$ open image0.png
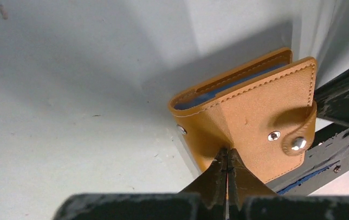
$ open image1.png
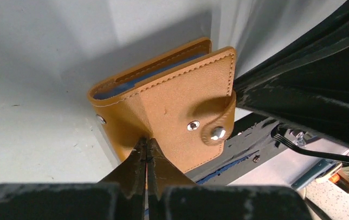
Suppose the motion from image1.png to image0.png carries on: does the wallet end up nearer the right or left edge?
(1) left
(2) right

2

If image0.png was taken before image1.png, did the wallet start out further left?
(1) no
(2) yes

1

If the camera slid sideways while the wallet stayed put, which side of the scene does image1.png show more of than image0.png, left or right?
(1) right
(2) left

1

